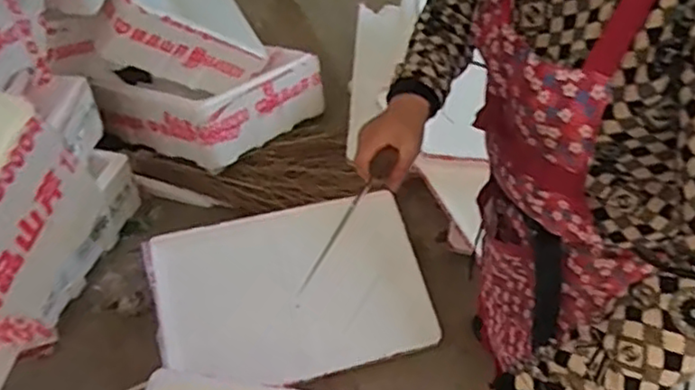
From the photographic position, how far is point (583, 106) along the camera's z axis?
57.7 cm

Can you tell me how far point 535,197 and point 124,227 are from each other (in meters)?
1.301

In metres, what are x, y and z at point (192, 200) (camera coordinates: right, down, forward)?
(-0.403, 0.015, 1.818)

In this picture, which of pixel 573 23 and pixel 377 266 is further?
pixel 377 266

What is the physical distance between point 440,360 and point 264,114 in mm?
768

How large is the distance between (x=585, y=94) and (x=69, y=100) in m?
1.320

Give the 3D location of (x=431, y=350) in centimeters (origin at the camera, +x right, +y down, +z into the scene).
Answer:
(19.4, 35.5, 152.9)

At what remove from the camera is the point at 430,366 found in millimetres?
1519

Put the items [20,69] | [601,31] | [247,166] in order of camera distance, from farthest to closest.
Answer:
[247,166] > [20,69] > [601,31]

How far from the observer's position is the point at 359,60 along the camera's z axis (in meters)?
1.938

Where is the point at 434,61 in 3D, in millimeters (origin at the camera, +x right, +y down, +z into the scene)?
(105, -160, 801)

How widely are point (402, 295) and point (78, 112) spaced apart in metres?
0.861

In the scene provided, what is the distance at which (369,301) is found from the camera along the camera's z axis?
1.560 metres

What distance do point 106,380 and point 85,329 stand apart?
0.120 meters

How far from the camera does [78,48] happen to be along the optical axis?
1838 mm

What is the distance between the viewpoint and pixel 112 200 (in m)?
1.700

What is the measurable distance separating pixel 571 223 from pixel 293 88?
49.20 inches

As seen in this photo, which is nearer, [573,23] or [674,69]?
[674,69]

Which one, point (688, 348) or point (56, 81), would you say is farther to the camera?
point (56, 81)

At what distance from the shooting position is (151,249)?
62.20 inches

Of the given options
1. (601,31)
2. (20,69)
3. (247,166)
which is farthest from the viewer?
(247,166)

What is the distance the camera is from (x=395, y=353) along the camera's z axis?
1520 millimetres

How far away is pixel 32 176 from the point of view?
1.961 feet
